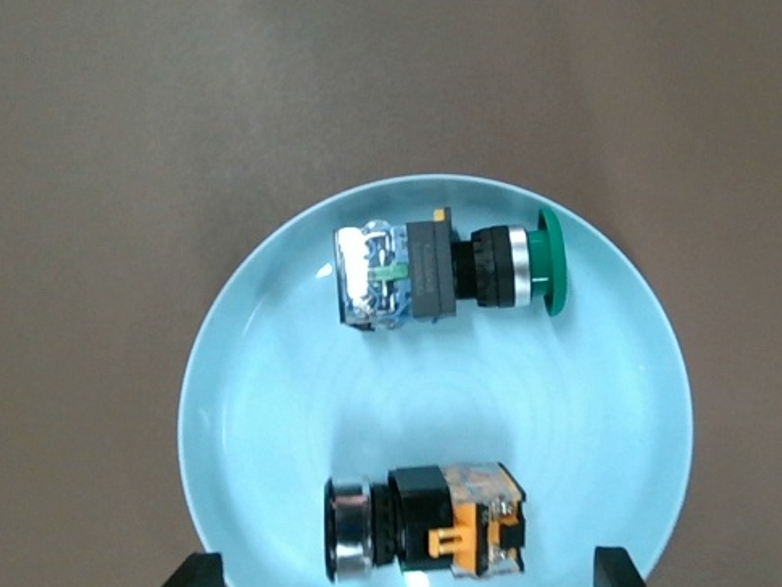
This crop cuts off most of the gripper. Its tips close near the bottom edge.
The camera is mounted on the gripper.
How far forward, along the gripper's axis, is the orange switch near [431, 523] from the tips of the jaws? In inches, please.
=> 1.6 in.
